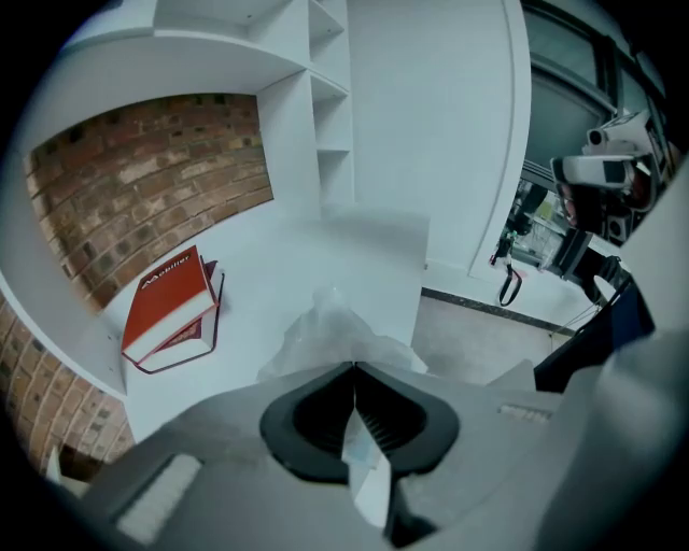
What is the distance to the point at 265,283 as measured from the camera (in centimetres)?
30.5

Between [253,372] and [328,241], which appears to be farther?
[328,241]

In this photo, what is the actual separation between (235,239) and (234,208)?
0.484ft

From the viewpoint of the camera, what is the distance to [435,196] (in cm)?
82.2

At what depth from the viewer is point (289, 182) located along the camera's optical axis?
1.656 feet

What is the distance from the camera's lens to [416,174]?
793 mm

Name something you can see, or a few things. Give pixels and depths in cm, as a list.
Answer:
- desk (269, 280): 31.2 cm

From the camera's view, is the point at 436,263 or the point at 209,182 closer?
the point at 209,182

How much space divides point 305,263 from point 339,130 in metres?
0.61

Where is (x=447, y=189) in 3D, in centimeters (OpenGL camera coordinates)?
(56.2, 50.2, -77.2)

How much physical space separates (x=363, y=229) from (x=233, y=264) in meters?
0.38

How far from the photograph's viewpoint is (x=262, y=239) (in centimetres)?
46.3

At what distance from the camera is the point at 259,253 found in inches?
15.70

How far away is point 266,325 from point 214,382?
110mm

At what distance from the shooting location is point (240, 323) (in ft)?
0.76

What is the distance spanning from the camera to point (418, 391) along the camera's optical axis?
0.07 m

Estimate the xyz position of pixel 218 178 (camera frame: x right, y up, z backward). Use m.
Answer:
(-0.437, 0.338, -0.409)
